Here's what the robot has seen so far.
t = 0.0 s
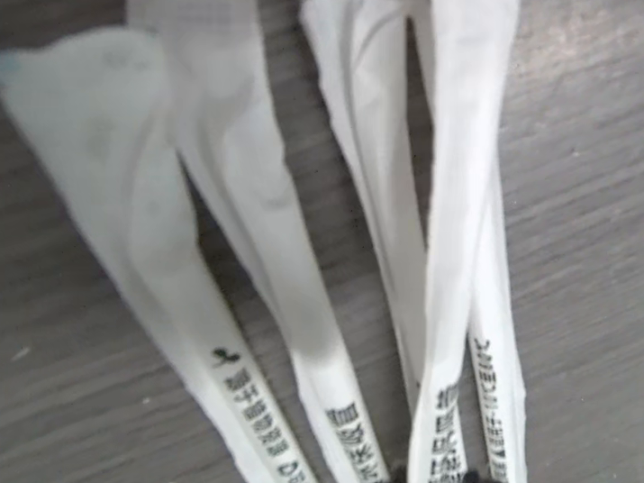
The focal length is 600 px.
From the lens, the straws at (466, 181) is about 8 centimeters away.
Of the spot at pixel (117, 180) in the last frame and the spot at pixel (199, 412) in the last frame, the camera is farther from the spot at pixel (199, 412) in the last frame.
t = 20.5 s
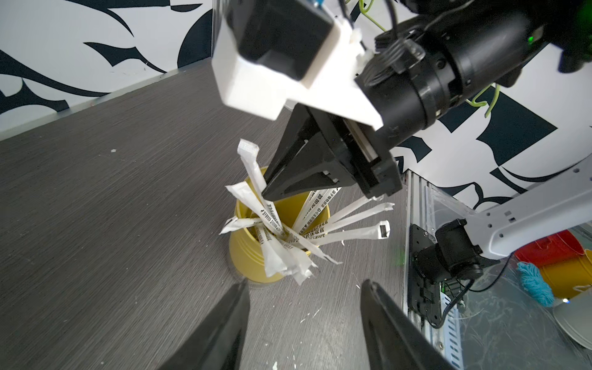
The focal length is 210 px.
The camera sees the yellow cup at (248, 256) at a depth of 24 centimeters.
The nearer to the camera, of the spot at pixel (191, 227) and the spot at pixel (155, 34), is the spot at pixel (191, 227).
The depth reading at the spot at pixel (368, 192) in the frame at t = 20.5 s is 16 centimeters.
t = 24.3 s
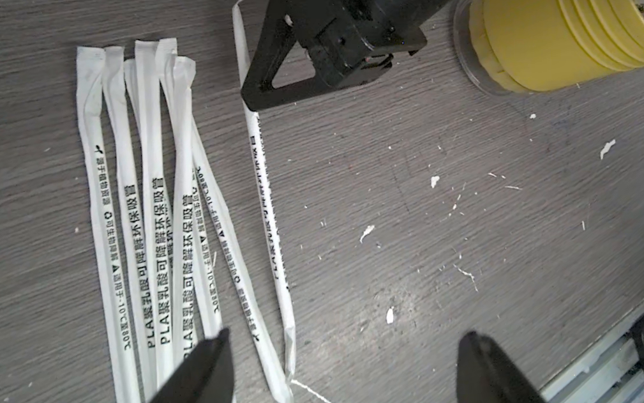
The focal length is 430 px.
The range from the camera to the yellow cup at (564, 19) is 27 centimeters.
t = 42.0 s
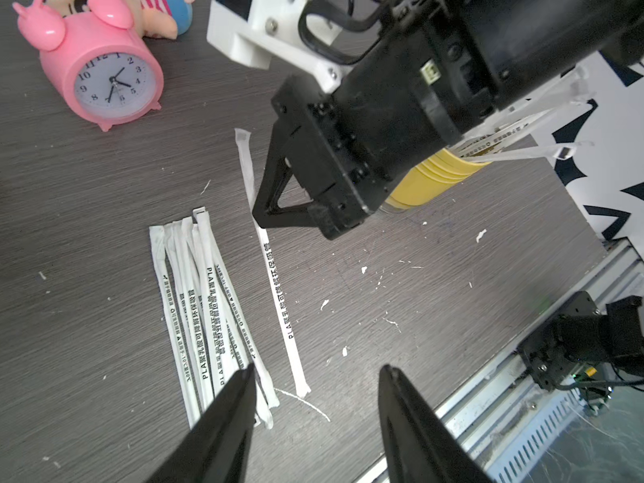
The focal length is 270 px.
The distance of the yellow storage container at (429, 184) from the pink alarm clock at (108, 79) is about 38 centimeters.
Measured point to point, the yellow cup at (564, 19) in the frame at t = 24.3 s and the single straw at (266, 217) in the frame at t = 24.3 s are 24 centimeters apart.
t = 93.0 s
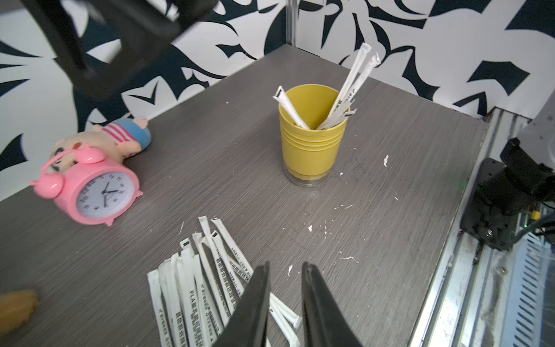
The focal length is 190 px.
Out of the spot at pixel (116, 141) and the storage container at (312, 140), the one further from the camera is the spot at pixel (116, 141).
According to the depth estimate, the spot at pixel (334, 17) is 69 centimeters from the camera.
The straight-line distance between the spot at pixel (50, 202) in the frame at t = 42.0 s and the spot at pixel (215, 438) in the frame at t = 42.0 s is 36 centimeters.
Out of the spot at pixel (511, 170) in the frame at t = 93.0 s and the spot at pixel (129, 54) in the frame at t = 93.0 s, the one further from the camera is the spot at pixel (511, 170) in the frame at t = 93.0 s.
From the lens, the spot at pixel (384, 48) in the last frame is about 64 centimeters away.
